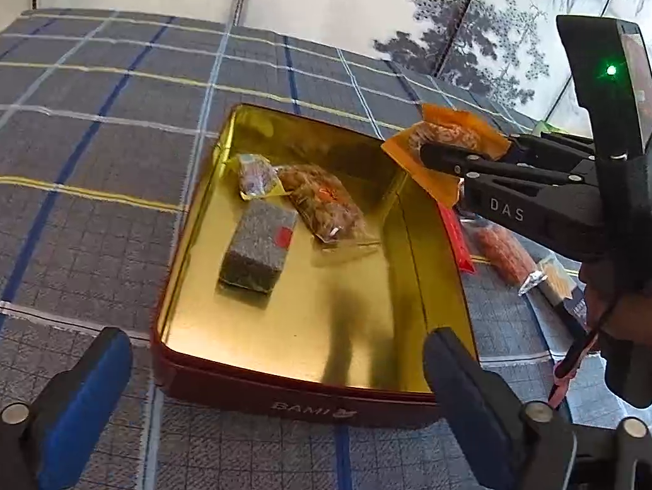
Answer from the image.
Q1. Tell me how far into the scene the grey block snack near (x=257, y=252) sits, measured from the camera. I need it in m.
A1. Around 0.239m.

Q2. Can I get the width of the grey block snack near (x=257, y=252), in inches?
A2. About 1.4in across.

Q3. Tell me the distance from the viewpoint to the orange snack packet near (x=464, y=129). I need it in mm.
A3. 229mm from the camera.

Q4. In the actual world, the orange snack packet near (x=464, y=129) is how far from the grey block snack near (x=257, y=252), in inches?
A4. That's roughly 6.2in.

